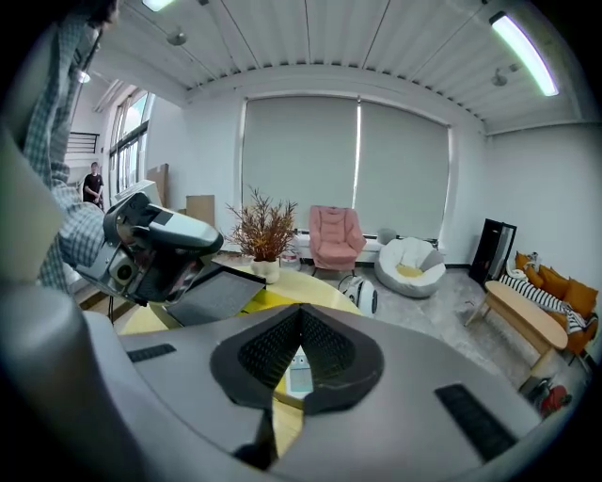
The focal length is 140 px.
camera to the point at (309, 216) distance pls
Report lengths in metres. Number only.
1.85
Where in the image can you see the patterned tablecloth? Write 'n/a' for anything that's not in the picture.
n/a
Who's farther from the camera here, the pink chair or the point at (214, 242)? Write 'n/a' for anything that's not in the picture.
pink chair
